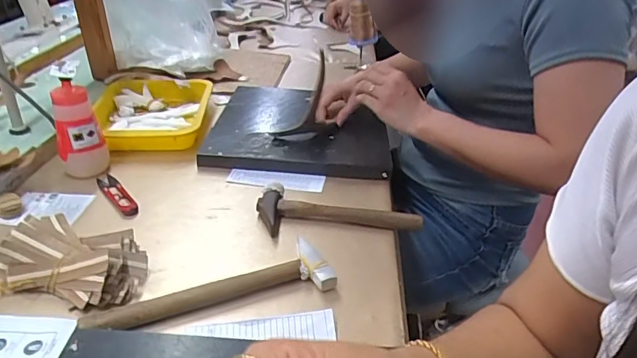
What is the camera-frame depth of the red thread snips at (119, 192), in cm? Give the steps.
Opposite edges: (101, 175), (135, 215)
True size parallel to the image plane ≈ 7.2 cm
Apparent size = √((135 − 101)² + (215 − 175)²) = 52 px
Focal length ≈ 470 px
Distance from the camera = focal length × true size / apparent size = 470 × 7.2 / 52 = 65.1 cm
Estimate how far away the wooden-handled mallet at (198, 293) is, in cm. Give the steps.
Opposite edges: (79, 319), (335, 272)
True size parallel to the image plane ≈ 27.4 cm
Apparent size = √((335 − 79)² + (319 − 272)²) = 260 px
Distance from the camera = focal length × true size / apparent size = 470 × 27.4 / 260 = 49.5 cm
